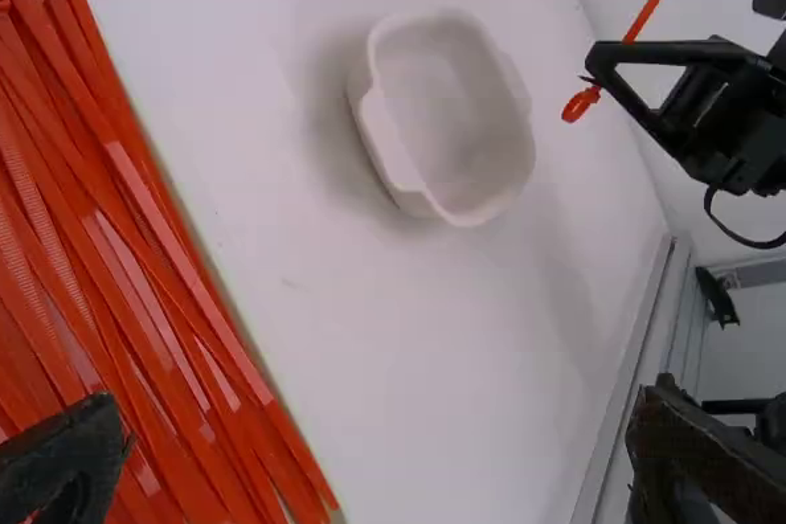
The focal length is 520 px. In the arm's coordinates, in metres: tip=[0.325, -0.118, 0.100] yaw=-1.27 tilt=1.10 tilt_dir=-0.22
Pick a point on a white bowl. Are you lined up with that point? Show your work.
White bowl: at (439, 99)
Where the gripper would land if lowered vertically: (113, 441)
Gap right in the picture ≈ 0.201 m
Gap up in the picture ≈ 0.259 m
Picture right, in the arm's axes = (cos(yaw), sin(yaw)) = (cos(-1.27), sin(-1.27)) = (0.296, -0.955)
Picture up, in the arm's axes = (-sin(yaw), cos(yaw)) = (0.955, 0.296)
Move = gap right * picture right + gap up * picture up = 0.201 * (0.296, -0.955) + 0.259 * (0.955, 0.296) = (0.307, -0.115) m
New position = tip + move = (0.325, -0.118) + (0.307, -0.115) = (0.632, -0.233) m
Distance to move = sqrt(0.307^2 + (-0.115)^2) = 0.328 m
Lined up (within 0.02 m)? 0.328 >= 0.02, so no
